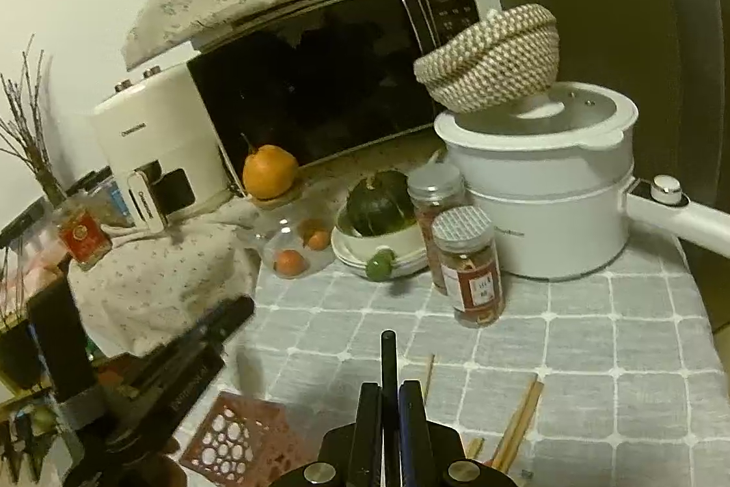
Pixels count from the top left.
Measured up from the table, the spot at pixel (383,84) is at 20.5 cm.
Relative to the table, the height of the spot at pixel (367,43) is 27.4 cm.
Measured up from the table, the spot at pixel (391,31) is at 28.2 cm.
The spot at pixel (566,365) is 0.0 cm above the table.
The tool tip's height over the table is 20.6 cm.
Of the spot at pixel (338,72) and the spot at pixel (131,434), the spot at pixel (338,72) is higher.
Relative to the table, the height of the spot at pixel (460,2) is 30.2 cm.
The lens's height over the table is 31.4 cm.
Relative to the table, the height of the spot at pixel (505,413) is 0.0 cm.
